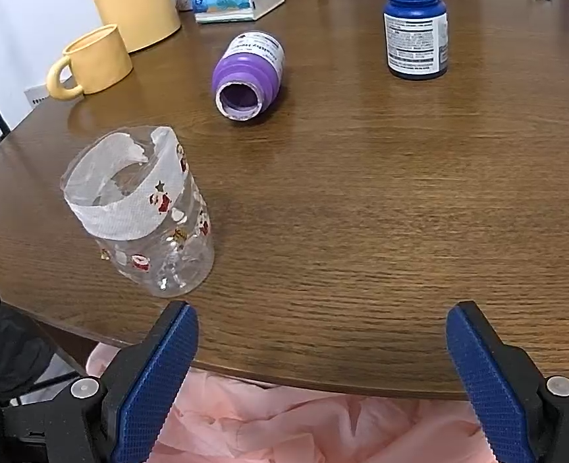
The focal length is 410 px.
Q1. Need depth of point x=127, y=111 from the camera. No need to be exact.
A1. 18 in

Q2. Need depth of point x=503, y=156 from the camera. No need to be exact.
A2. 11 in

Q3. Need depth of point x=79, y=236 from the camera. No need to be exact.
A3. 12 in

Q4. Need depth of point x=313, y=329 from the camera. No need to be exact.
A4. 8 in

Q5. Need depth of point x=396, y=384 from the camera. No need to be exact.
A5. 7 in

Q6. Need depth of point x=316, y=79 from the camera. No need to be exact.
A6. 16 in

